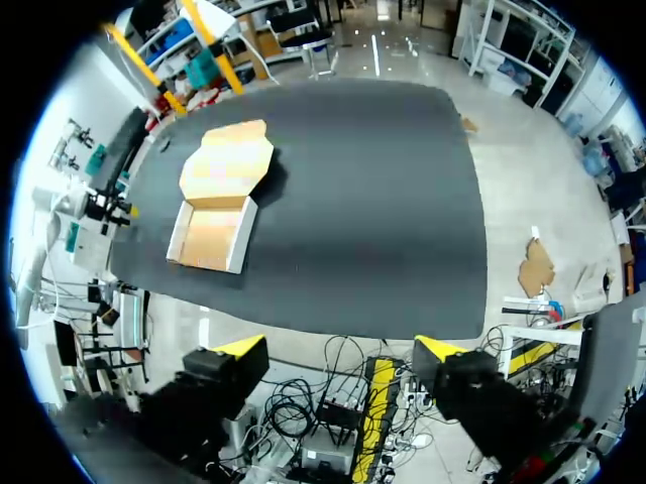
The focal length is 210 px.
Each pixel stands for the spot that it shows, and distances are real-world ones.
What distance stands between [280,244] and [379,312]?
210 mm

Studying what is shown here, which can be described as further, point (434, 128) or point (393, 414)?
point (393, 414)

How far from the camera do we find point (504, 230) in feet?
3.458

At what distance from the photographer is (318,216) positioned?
378 millimetres

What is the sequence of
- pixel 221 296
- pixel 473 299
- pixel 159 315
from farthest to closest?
1. pixel 159 315
2. pixel 221 296
3. pixel 473 299

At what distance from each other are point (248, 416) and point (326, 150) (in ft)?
4.004

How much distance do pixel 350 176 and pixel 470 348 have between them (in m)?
1.129

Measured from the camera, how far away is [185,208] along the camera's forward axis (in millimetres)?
387

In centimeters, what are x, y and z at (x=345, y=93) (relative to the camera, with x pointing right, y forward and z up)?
(2.2, 45.9, 46.5)

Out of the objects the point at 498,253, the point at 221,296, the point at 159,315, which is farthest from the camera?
the point at 159,315

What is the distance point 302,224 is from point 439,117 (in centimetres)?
44.9

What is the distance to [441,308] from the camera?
1.051 feet

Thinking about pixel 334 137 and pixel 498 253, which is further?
pixel 498 253

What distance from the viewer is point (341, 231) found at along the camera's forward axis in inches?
14.45

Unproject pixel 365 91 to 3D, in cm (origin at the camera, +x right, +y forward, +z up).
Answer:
(8.0, 45.5, 47.4)

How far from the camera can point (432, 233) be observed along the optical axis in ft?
1.146

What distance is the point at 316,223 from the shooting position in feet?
1.232

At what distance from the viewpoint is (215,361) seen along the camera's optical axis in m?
0.070

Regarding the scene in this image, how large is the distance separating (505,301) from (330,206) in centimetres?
122.9

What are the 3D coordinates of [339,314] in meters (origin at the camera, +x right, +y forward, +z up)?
(0.003, 0.337, -0.090)

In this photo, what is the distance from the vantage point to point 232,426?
691 millimetres

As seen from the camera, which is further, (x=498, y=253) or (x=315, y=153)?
(x=498, y=253)

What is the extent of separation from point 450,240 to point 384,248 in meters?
0.127
